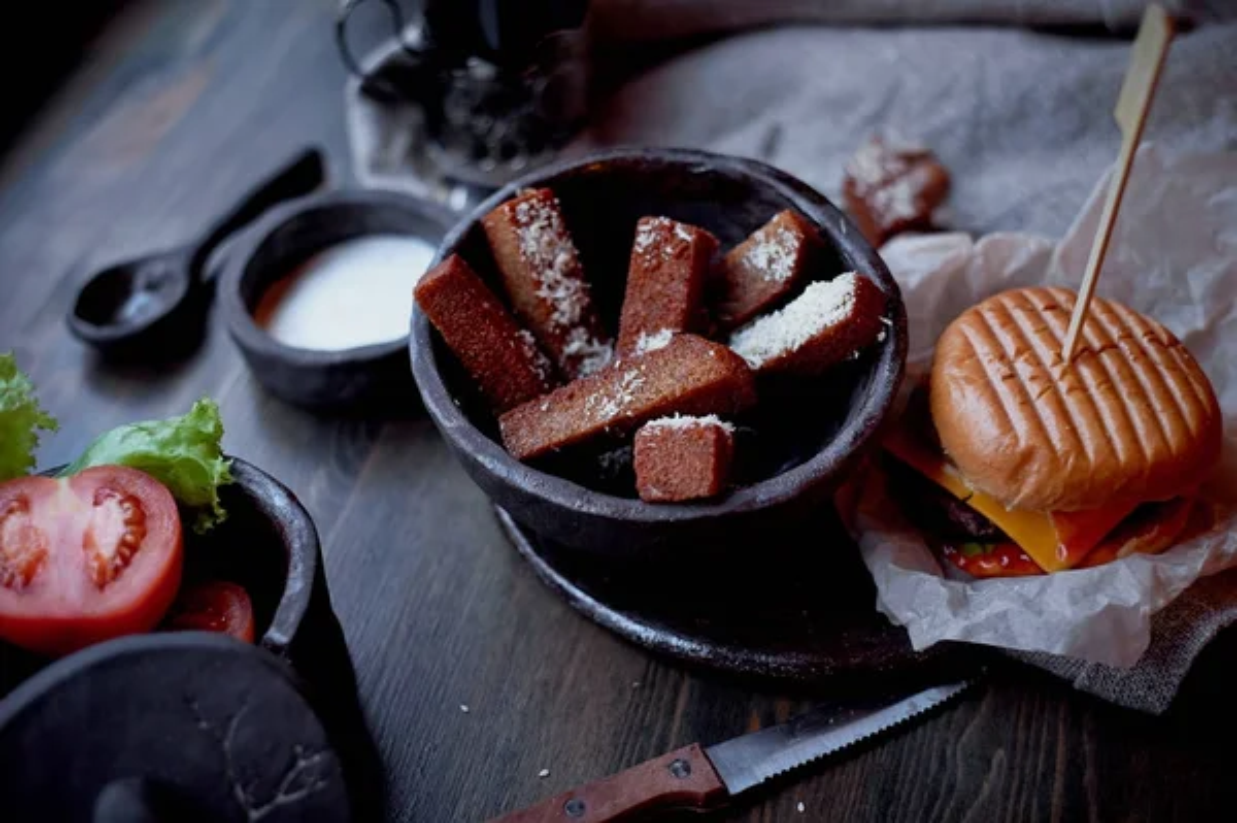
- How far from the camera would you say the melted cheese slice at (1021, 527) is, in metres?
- 0.576 m
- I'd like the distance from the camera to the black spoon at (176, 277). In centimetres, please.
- 69.8 cm
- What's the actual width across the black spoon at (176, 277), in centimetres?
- 3.2 cm
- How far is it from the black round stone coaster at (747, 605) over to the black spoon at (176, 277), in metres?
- 0.275 m
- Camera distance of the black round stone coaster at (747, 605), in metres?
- 0.584 m
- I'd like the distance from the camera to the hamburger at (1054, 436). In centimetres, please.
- 56.2 cm
